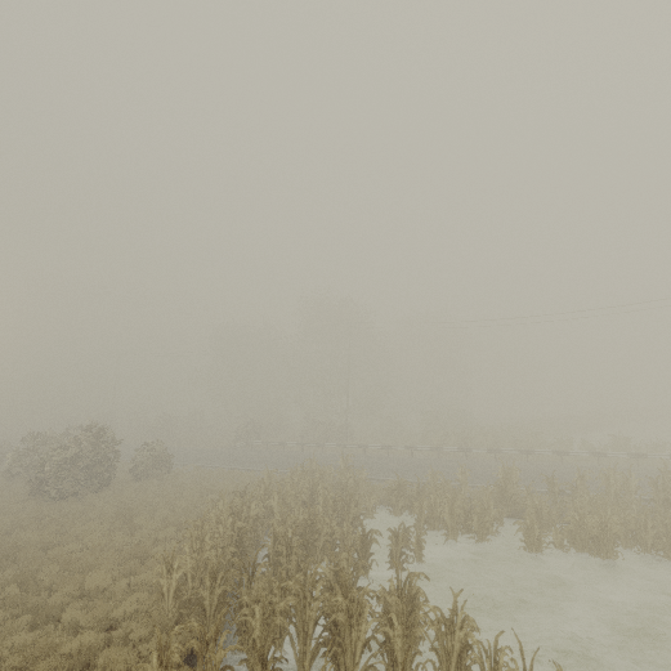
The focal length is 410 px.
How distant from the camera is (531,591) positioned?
11.6m

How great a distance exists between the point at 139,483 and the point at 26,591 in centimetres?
1419

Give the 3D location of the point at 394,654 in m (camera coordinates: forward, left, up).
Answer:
(7.03, -1.02, -5.37)

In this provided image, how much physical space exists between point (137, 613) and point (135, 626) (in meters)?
0.65

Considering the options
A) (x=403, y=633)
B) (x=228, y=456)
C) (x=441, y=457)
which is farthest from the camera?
(x=228, y=456)

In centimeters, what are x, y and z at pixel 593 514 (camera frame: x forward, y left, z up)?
(1276, -820, -573)

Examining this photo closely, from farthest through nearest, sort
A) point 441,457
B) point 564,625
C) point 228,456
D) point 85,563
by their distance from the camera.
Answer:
1. point 228,456
2. point 441,457
3. point 85,563
4. point 564,625

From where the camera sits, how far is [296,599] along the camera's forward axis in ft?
26.5

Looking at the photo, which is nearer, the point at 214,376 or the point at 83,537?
the point at 83,537

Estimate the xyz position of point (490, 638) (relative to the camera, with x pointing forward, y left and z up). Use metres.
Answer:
(9.53, -3.60, -7.02)

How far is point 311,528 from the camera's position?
13.0m

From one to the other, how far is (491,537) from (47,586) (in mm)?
13445

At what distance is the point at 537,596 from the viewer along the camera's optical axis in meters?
11.3

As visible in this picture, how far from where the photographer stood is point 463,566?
13523 millimetres

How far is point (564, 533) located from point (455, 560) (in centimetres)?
369

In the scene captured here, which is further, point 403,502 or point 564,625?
point 403,502

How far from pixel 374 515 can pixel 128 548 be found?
9689 mm

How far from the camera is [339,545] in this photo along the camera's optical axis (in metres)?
13.2

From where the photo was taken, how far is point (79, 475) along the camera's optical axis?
2250 centimetres

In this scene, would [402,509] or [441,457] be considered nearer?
[402,509]
